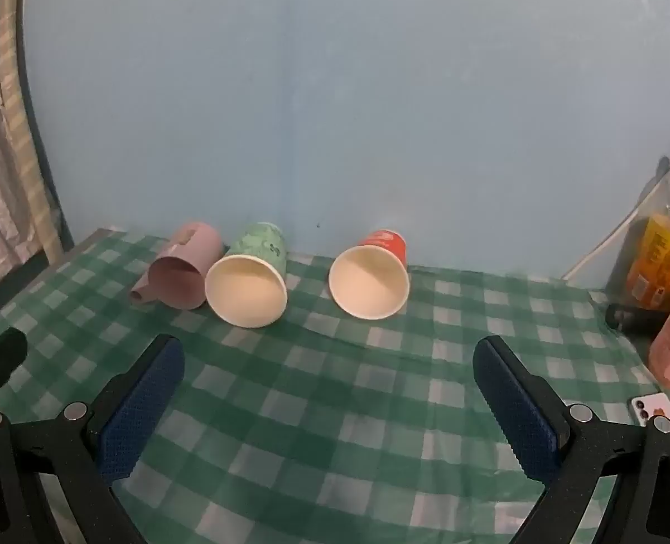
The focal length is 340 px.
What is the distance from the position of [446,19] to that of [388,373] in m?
0.384

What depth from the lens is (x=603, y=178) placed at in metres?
0.350

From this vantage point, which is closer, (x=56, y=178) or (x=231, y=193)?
(x=231, y=193)

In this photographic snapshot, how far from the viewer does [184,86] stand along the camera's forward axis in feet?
1.250

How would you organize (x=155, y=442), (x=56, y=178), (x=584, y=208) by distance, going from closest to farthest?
(x=155, y=442)
(x=584, y=208)
(x=56, y=178)

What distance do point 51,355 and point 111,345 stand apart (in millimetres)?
83

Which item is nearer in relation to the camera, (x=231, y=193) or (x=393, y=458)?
(x=393, y=458)

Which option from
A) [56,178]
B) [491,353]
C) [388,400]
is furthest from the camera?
[56,178]

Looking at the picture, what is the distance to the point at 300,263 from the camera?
0.472 meters

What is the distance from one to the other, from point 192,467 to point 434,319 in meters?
0.297

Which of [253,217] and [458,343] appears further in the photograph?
[253,217]

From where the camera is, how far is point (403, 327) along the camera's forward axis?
37.6 centimetres

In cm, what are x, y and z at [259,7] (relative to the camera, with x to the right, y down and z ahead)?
(-9.0, -31.3, 31.4)

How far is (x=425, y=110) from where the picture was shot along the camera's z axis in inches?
14.11

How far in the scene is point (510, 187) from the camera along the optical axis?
0.388 meters

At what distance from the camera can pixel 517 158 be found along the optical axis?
367mm

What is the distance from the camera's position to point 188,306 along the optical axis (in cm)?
37.6

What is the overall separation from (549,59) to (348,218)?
336 millimetres

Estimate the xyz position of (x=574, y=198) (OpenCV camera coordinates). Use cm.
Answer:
(32.4, -9.1, 37.6)

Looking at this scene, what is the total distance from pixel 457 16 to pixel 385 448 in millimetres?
438

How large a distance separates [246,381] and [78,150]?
0.507m

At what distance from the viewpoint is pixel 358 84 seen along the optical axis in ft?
1.162

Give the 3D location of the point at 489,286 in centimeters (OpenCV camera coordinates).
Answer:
(21.3, 2.3, 44.4)
